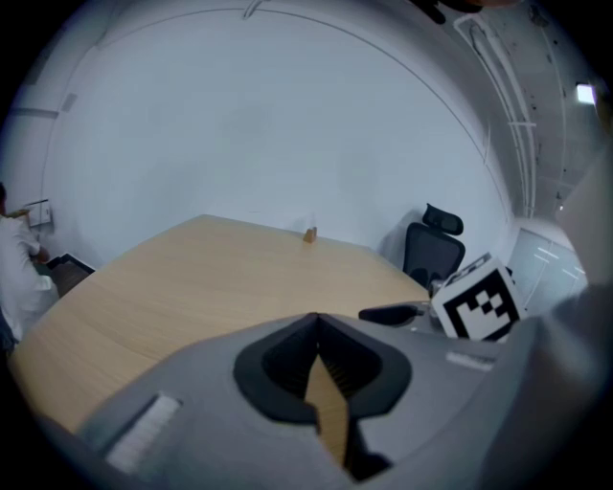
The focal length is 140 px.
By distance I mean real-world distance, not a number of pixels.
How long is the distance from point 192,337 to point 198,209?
62.5 centimetres

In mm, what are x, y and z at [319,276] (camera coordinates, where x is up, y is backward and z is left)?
(-89, -390, -26)

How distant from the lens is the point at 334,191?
690 mm

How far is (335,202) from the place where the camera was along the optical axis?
710 mm

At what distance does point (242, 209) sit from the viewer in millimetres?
618

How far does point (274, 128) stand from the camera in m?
0.526

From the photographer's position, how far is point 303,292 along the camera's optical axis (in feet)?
1.009

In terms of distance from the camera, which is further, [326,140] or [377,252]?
[377,252]

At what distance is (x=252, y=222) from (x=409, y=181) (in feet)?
3.104

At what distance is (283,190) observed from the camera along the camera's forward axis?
24.97 inches

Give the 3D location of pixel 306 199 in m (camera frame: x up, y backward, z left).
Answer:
(0.213, -0.672, 0.019)

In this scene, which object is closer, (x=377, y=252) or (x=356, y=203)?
(x=356, y=203)

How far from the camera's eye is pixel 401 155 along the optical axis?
69.1 cm

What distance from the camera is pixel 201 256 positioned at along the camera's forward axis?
304 millimetres

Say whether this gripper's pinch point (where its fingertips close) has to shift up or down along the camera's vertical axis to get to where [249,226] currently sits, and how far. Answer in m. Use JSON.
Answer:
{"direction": "up", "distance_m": 0.130}

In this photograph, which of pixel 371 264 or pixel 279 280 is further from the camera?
pixel 371 264

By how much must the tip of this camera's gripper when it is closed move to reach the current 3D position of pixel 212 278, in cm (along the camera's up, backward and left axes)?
(-1.5, -14.4, 20.4)

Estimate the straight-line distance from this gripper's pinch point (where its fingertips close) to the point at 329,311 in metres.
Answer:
0.185

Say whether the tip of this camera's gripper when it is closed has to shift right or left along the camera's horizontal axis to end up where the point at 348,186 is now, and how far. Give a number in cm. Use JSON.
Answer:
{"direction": "right", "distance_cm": 18.6}

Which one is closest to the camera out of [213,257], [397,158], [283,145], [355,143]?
[213,257]

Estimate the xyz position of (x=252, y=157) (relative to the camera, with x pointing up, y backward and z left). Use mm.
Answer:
(378, -551, 251)

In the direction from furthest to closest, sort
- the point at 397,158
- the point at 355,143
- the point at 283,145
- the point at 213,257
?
the point at 397,158 → the point at 355,143 → the point at 283,145 → the point at 213,257

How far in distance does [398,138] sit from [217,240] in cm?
103.3

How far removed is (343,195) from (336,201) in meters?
0.047

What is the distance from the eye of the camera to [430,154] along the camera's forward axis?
72.5cm

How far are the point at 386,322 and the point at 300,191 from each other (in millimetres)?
612

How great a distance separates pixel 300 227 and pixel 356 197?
0.338 m
